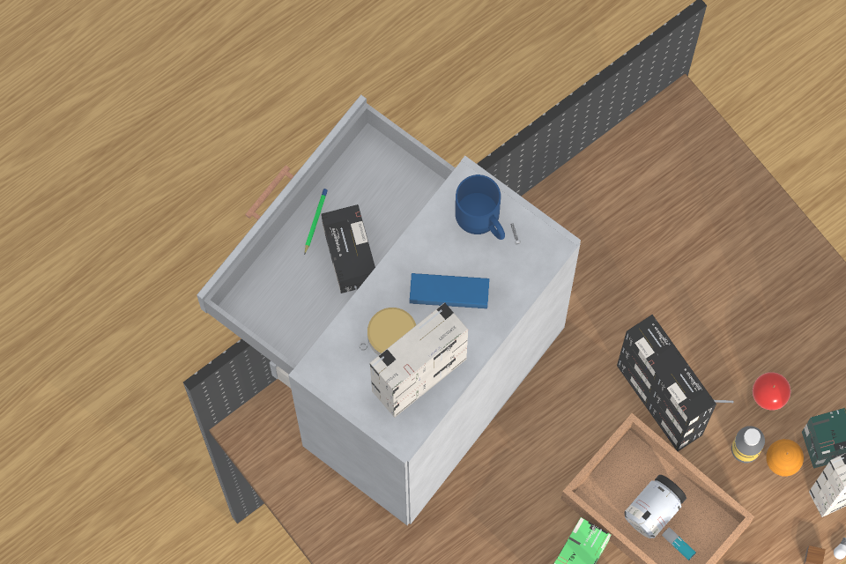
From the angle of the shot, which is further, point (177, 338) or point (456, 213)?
point (177, 338)

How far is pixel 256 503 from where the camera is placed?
6.182 meters

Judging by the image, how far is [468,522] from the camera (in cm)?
526.8

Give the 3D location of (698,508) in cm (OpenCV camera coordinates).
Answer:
(52.1, 43.0, 527.1)

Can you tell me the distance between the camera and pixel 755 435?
5.196 m

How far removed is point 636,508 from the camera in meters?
5.204

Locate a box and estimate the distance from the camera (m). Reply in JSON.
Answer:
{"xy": [419, 359], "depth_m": 4.543}

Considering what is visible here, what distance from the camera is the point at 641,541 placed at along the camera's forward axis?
17.239 ft

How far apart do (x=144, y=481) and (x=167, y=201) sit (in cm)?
66.0

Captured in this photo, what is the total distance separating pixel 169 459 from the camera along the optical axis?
246.81 inches

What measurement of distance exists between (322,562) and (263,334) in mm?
576

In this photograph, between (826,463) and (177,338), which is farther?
(177,338)

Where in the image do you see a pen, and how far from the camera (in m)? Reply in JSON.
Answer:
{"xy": [315, 219], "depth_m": 4.930}

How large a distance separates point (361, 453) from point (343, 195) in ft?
1.508

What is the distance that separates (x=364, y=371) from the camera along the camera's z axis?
475.1 centimetres

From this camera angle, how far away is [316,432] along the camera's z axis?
5.056m

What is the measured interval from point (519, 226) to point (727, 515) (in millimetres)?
812

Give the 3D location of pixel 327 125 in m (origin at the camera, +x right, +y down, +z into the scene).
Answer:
(-0.223, -0.364, 6.479)

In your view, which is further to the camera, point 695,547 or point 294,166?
point 294,166
